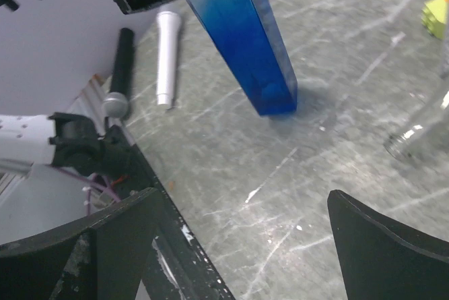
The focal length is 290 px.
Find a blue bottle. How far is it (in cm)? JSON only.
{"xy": [237, 19], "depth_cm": 28.2}
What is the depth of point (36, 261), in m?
0.067
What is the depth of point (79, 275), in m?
0.083
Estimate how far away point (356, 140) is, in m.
0.392
